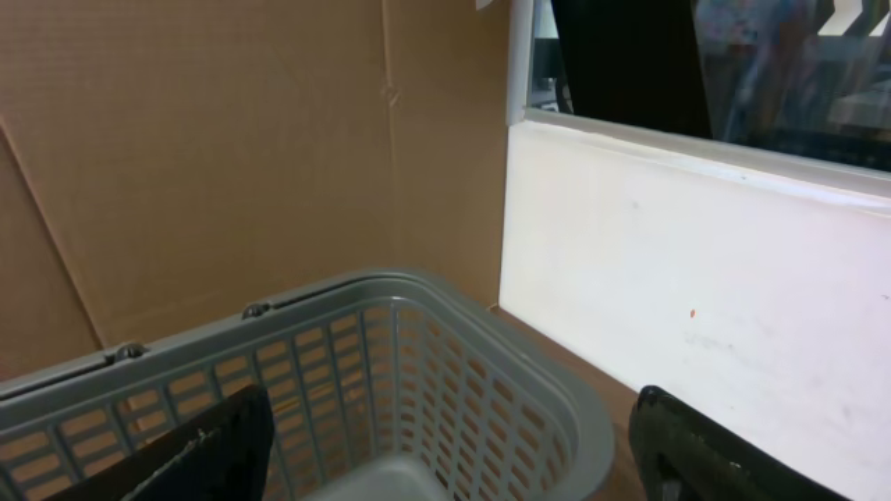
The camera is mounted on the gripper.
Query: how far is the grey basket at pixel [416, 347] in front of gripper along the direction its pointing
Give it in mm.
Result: Roughly 307 millimeters.
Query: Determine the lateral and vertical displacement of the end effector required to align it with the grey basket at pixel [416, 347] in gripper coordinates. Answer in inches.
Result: Left 1.3 inches and down 8.8 inches.
